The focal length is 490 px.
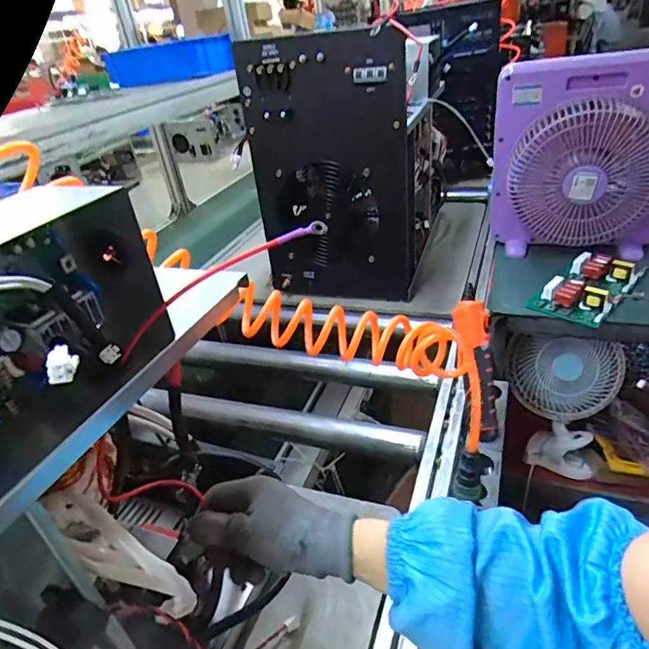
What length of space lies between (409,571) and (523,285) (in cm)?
65.8

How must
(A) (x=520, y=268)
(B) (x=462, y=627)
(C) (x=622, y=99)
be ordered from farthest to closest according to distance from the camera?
(A) (x=520, y=268) → (C) (x=622, y=99) → (B) (x=462, y=627)

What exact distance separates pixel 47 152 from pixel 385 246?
0.597m

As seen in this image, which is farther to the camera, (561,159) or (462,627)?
(561,159)

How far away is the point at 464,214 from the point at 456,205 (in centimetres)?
3.3

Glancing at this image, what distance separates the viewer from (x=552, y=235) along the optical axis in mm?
940

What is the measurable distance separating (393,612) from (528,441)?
0.796m

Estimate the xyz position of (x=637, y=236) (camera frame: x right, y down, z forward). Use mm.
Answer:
(580, -163, 912)

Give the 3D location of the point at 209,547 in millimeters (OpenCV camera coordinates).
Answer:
(-91, 177, 391)

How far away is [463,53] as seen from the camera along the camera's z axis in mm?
1124

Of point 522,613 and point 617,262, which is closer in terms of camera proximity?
point 522,613

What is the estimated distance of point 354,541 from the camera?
1.275 feet

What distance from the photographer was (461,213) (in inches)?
50.04

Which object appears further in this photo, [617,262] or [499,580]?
[617,262]

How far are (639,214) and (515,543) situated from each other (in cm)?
76.0

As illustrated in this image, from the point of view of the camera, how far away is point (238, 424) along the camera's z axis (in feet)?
2.519

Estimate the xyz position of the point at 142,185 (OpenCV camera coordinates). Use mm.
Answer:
(-705, -540, 1908)

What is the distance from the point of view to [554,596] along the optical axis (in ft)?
1.047

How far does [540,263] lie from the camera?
3.153 ft

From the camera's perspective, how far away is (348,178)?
85.8cm

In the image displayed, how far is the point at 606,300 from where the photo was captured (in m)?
0.792

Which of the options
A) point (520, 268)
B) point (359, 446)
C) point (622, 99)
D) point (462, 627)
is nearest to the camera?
point (462, 627)

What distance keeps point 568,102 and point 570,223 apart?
209 mm
